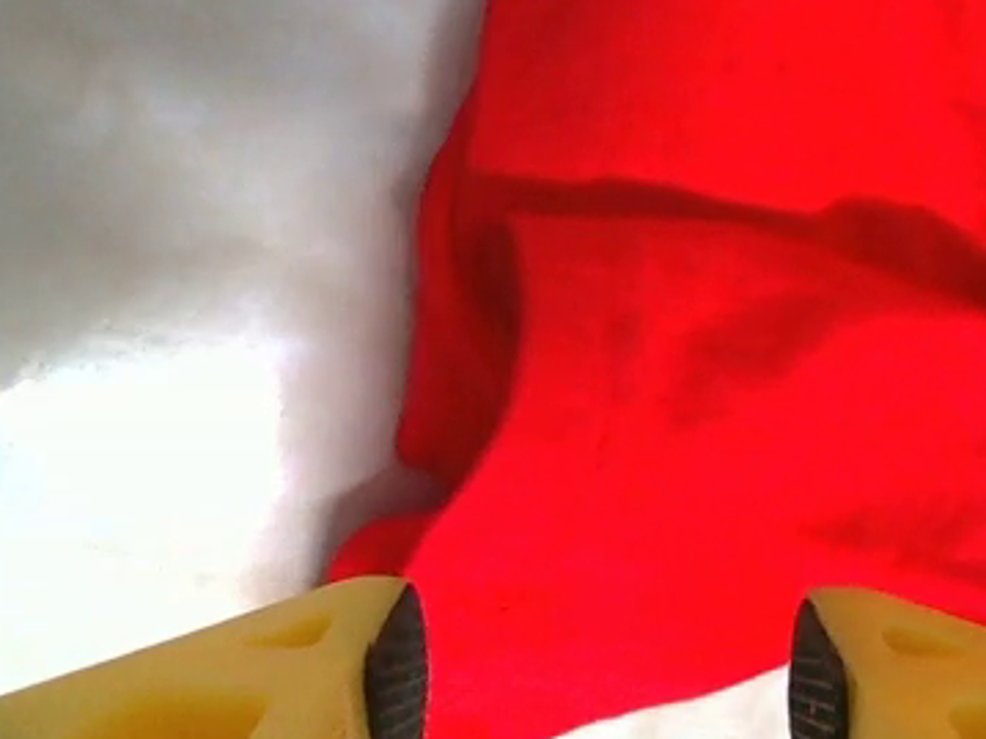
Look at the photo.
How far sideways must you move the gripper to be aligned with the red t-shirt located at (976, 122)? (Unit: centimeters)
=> right: 5.6 cm
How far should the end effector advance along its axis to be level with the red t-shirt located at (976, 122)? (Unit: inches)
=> 3.5 in
